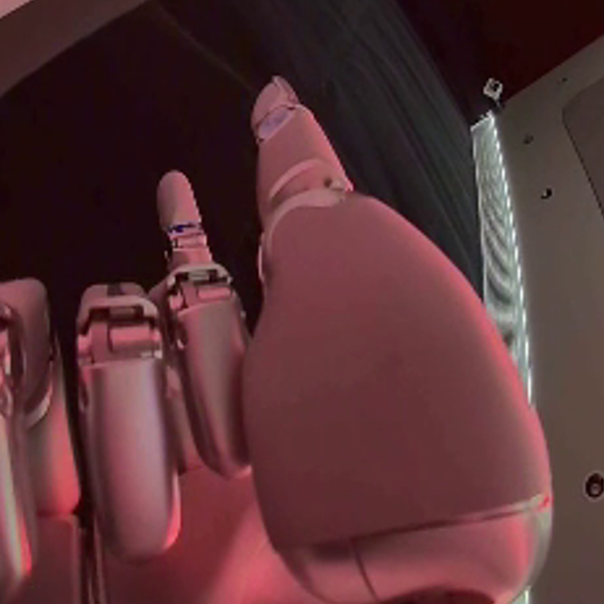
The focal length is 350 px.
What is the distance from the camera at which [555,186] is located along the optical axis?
1.613m

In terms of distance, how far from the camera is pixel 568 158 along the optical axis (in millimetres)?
1599

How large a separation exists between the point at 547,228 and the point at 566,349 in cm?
57.6

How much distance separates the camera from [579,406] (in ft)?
3.620

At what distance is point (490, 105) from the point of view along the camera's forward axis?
2.425 metres

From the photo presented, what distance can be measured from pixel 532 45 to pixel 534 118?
49.7 centimetres

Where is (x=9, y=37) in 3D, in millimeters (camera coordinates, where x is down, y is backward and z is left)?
(-159, -181, 227)

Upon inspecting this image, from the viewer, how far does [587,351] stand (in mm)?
1159

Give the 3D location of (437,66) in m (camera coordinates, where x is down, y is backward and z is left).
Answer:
(-1.439, -2.404, -1.094)

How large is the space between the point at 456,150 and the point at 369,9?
94.0cm

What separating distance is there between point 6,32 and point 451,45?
2847mm

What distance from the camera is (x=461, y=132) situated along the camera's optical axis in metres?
2.374

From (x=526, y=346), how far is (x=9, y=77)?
5.773 ft

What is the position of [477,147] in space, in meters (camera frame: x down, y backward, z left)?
(-0.901, -2.404, -1.348)

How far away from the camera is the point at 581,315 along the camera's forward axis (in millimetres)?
1235

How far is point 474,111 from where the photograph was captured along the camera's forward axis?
8.244 ft

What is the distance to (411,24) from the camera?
227.0 centimetres

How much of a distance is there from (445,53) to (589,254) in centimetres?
170.3
